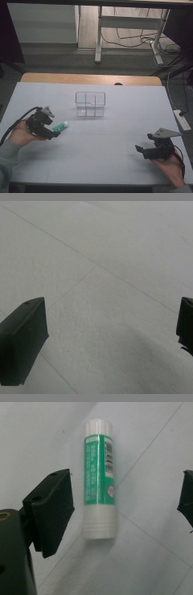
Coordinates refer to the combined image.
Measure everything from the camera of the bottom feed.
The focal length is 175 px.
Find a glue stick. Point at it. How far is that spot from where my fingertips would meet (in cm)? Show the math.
Where the fingertips would meet: pixel (122, 491), depth ≈ 10.8 cm
Glue stick: pixel (100, 478), depth ≈ 13.2 cm
Ahead = object depth - fingertip depth = 13.2 - 10.8 = 2.4 cm
Right of the fingertips ≈ -1.6 cm
Down from the fingertips ≈ -1.0 cm
Distance = sqrt(ahead^2 + right^2 + down^2) = sqrt(2.4^2 + (-1.6)^2 + (-1.0)^2) = 3.1 cm
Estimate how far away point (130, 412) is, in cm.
16.8
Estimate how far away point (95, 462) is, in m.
0.13
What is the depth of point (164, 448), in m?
0.16
